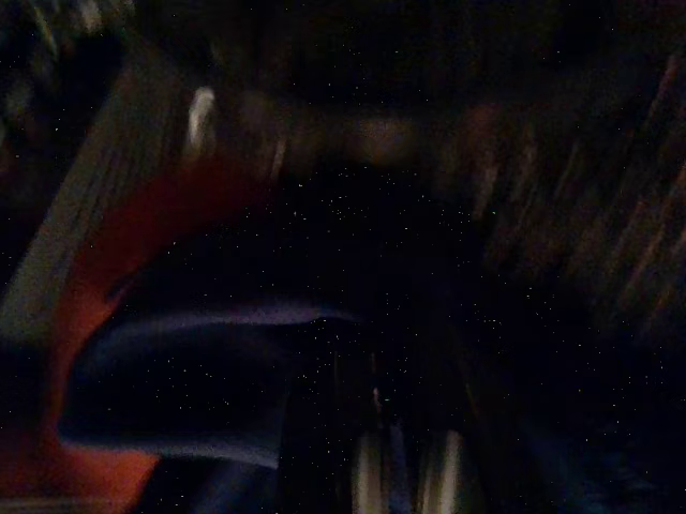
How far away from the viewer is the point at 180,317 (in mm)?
124

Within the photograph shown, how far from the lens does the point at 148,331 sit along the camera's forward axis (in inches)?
5.00

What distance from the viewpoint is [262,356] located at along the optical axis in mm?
121

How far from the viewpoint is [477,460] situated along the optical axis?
6.5 cm

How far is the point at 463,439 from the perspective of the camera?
0.221 ft

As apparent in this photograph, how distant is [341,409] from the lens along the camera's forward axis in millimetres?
75

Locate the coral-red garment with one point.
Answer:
(103, 269)

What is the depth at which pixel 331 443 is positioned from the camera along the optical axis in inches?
2.78
